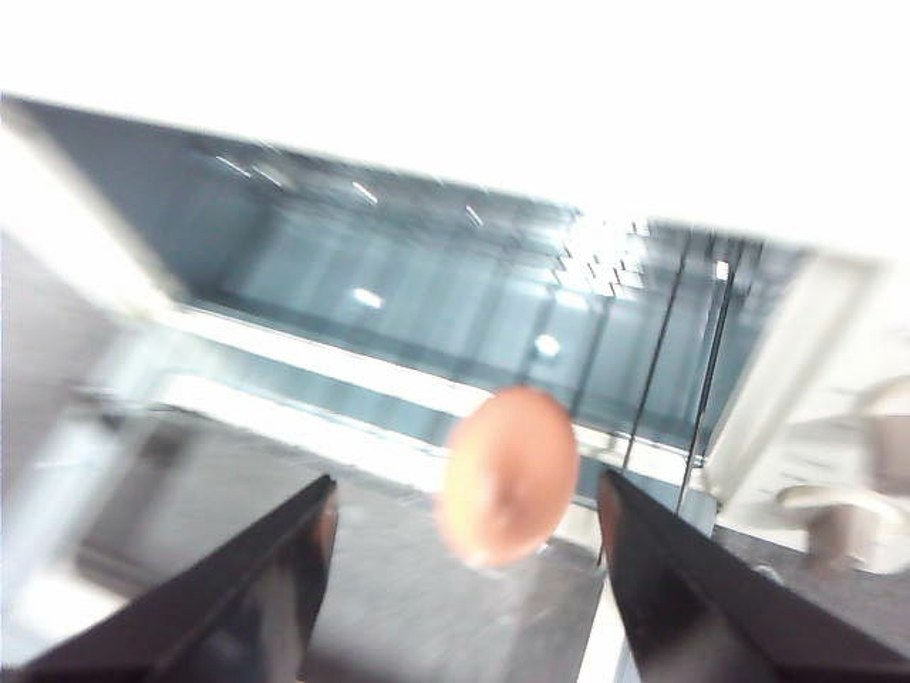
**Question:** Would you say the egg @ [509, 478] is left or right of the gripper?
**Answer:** Right.

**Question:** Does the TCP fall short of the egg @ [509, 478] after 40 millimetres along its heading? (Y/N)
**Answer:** Y.

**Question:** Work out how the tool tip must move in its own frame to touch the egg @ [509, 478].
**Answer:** Right by 14 millimetres / down by 49 millimetres / forward by 79 millimetres.

